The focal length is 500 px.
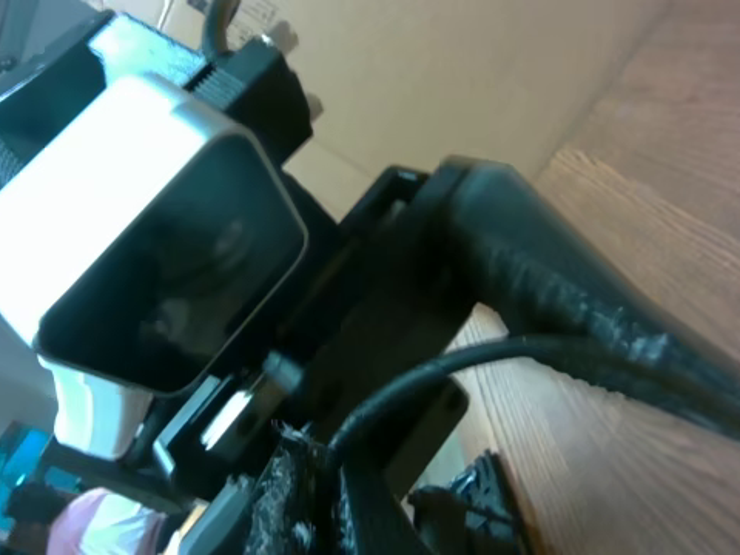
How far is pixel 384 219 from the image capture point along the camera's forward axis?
0.431 ft

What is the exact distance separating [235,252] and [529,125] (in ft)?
2.921

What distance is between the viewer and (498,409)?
0.696 m

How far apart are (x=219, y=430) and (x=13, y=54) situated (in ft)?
12.710

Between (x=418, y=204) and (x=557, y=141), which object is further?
(x=557, y=141)

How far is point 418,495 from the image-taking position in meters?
0.500

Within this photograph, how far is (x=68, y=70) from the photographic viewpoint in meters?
0.128

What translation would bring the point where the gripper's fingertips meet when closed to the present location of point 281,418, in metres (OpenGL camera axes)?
(-0.016, -0.001, -0.030)

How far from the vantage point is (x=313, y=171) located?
2.942 feet

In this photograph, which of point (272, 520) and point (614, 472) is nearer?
point (272, 520)

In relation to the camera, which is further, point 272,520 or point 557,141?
point 557,141

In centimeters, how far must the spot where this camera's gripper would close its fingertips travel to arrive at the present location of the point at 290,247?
4.2

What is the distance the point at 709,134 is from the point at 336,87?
1.739 feet

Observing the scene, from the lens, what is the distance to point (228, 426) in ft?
0.395

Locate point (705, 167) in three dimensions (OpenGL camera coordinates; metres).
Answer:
(0.384, 0.127, -0.597)

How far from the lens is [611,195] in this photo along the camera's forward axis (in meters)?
0.715

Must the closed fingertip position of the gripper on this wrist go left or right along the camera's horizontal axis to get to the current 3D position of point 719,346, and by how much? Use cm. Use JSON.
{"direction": "right", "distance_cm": 32.8}

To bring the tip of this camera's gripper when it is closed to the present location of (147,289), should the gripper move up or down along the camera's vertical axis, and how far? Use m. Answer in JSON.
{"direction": "up", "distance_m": 0.032}

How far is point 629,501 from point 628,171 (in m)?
0.436

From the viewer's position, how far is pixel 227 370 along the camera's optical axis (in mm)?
123

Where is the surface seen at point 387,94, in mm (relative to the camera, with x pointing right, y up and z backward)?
(29, 309, -847)

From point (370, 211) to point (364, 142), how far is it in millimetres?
780

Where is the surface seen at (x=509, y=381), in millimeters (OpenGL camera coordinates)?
(191, -144, -706)

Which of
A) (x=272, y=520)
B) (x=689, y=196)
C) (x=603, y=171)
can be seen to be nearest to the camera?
(x=272, y=520)

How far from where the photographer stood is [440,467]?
0.743 m

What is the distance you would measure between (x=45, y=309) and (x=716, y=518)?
0.508 meters

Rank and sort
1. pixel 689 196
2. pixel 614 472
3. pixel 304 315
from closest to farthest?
pixel 304 315
pixel 614 472
pixel 689 196
